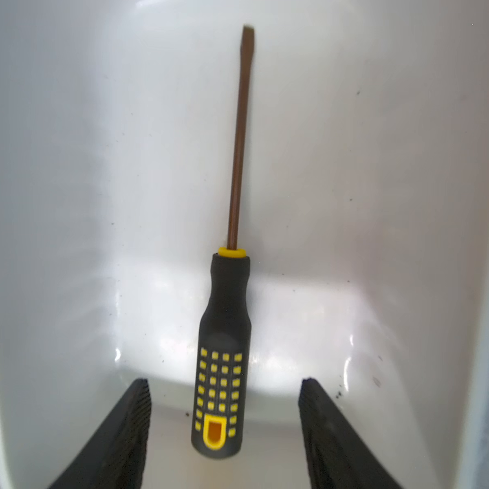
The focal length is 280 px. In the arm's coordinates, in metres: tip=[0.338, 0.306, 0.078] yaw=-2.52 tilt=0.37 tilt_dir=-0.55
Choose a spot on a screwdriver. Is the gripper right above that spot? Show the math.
Screwdriver: pixel (224, 328)
Where the gripper would land: (240, 343)
Offset right in the image ≈ -0.008 m
Offset up in the image ≈ 0.006 m
Image right, in the arm's axes = (cos(yaw), sin(yaw)) = (cos(-2.52), sin(-2.52)) = (-0.813, -0.582)
Image up, in the arm's axes = (-sin(yaw), cos(yaw)) = (0.582, -0.813)
Move = offset right × image right + offset up × image up = -0.008 × (-0.813, -0.582) + 0.006 × (0.582, -0.813) = (0.010, 0.000) m
Target = tip + move = (0.338, 0.306) + (0.010, 0.000) = (0.348, 0.306) m
Length of the move = √(0.010² + 0.000²) = 0.010 m
Lined up (within 0.02 m)? 0.010 < 0.02, so yes
